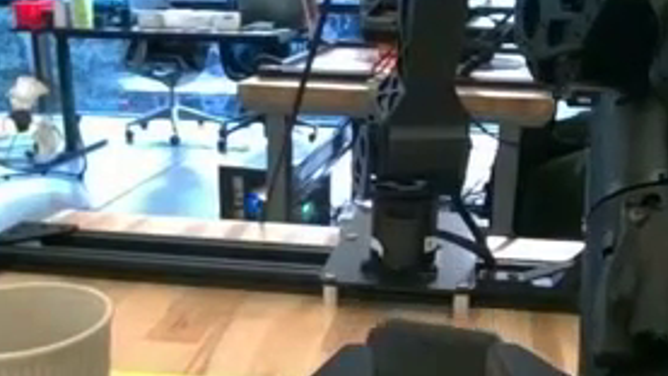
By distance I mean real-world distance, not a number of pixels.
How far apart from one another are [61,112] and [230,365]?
12.643 feet

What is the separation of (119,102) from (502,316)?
3886 mm

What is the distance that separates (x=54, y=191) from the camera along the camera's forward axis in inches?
152.02

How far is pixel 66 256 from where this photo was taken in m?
0.71

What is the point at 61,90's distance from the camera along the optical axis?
410.0cm

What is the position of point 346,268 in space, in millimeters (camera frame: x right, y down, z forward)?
(11, 69, 656)

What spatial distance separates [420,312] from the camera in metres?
0.62

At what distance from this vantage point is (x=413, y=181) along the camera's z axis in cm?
63.1

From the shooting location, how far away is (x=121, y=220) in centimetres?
82.0

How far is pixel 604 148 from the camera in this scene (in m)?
0.26

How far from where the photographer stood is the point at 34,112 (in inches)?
159.82

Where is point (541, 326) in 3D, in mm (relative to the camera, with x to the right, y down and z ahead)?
(163, 109, 601)

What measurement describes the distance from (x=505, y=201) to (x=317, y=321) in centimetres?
128.0

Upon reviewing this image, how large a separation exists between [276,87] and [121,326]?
130.9 cm

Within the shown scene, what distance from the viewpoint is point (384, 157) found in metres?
0.62

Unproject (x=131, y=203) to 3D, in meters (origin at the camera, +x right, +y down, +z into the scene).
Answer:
(-0.926, 0.078, 3.629)

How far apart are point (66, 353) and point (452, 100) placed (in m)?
0.35

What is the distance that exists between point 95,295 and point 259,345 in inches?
8.32
